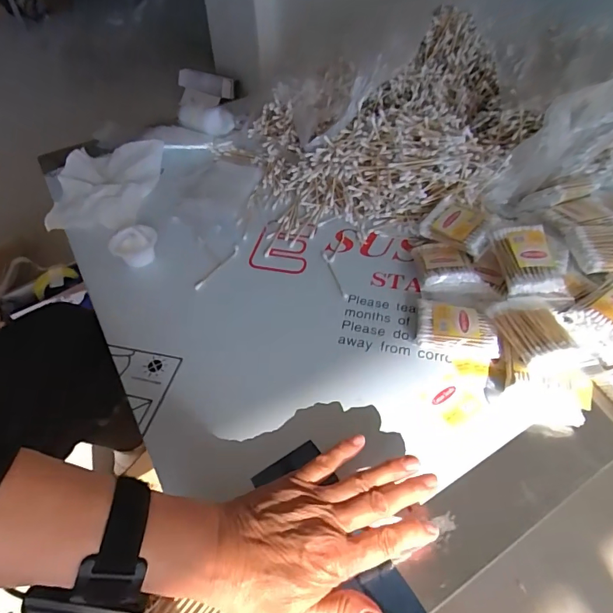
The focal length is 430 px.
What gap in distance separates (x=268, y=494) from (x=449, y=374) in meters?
0.203

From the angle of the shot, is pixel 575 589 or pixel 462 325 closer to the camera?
pixel 462 325

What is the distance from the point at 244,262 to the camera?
1.695 ft

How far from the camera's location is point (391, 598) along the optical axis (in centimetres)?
30.5

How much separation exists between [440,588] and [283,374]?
0.694 feet

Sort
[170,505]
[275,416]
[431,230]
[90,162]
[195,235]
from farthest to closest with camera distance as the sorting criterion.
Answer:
[90,162], [195,235], [431,230], [275,416], [170,505]

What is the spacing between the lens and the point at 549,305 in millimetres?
420

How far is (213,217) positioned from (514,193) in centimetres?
38.2

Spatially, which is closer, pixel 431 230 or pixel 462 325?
pixel 462 325

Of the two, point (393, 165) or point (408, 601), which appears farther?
point (393, 165)

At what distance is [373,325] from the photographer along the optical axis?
45.2cm

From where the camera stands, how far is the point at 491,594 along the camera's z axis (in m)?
0.672

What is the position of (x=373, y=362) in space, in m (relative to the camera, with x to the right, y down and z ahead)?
(0.065, 0.054, 0.422)

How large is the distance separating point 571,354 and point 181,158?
0.574 meters

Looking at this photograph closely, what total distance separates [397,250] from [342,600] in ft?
1.192

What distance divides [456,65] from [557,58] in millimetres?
151

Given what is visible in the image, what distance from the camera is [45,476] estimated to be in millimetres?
244

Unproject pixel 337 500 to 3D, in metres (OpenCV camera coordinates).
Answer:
(0.022, 0.136, 0.306)

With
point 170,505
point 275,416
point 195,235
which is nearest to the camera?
point 170,505

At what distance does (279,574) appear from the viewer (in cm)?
26.8

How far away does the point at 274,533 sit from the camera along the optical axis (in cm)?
28.7

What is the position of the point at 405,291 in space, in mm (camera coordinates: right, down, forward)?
(109, -17, 478)

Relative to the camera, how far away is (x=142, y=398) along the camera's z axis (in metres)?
0.406
